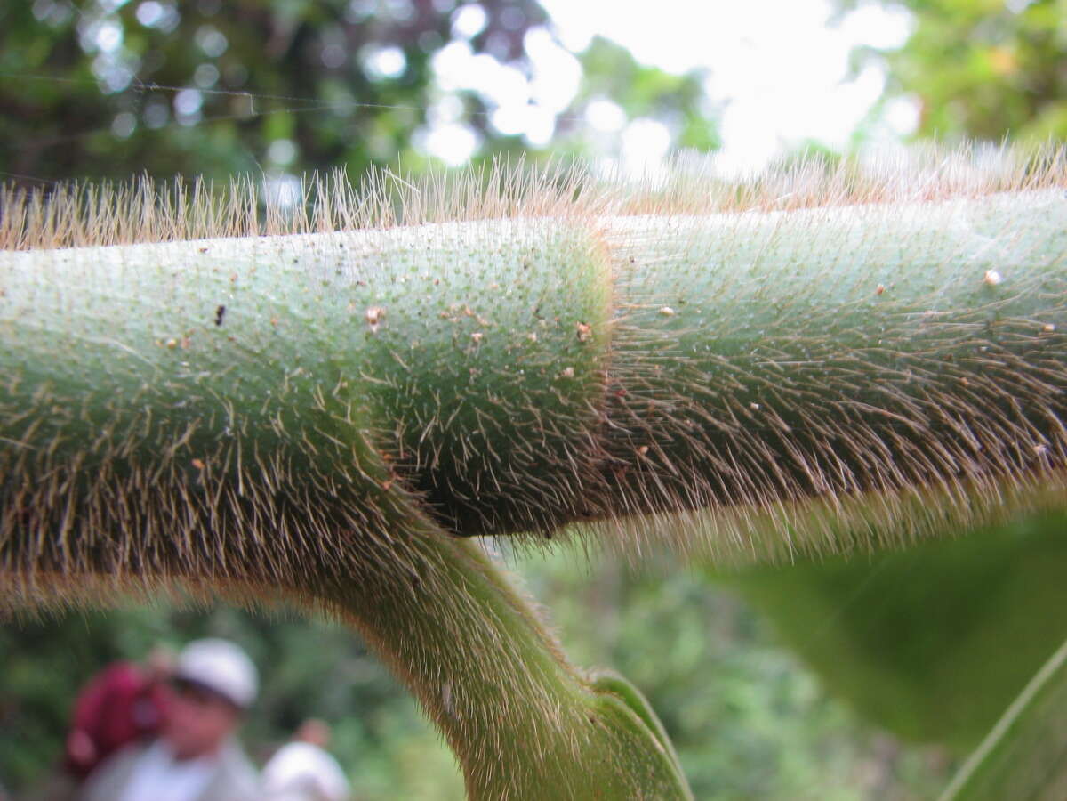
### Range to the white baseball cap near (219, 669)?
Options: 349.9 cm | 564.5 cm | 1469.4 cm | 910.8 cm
349.9 cm

